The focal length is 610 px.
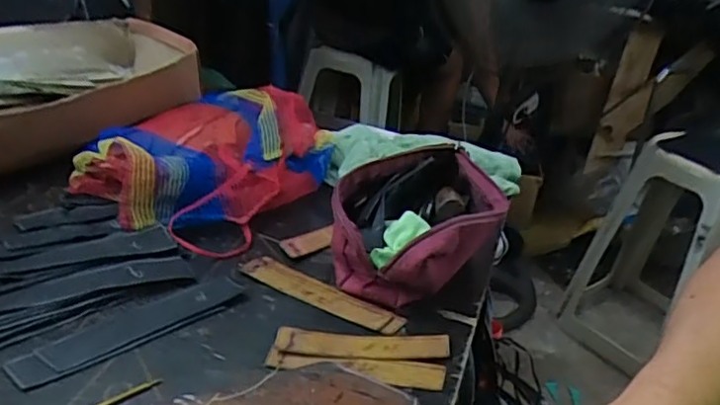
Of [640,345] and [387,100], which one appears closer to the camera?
[640,345]

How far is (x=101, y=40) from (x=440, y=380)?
61.7cm

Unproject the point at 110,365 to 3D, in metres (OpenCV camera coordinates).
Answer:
(-0.158, 0.103, 0.386)

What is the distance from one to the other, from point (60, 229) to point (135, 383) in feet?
0.605

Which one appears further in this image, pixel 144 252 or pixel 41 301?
pixel 144 252

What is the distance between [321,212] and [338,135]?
99 millimetres

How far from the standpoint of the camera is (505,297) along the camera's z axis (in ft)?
5.424

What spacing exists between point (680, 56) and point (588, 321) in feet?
2.319

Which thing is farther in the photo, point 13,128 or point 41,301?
point 13,128

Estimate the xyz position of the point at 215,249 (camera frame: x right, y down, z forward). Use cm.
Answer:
(-12.3, 4.0, 51.8)

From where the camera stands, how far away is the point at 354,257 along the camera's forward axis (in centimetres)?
46.9

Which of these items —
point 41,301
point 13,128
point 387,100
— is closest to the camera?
point 41,301

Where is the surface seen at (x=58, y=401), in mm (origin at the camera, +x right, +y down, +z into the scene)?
(-176, 117, 358)

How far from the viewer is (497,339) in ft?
2.841

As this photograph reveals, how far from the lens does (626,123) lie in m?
1.694

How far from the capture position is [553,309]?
1.719 meters

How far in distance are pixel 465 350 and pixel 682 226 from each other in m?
1.460

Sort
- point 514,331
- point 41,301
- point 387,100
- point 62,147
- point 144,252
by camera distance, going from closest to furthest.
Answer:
point 41,301 → point 144,252 → point 62,147 → point 514,331 → point 387,100

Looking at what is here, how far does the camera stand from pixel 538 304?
1.706m

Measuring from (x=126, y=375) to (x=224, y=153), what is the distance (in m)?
0.236

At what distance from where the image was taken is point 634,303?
172.3 cm

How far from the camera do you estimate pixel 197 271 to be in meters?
0.476

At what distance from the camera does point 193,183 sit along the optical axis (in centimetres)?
52.4
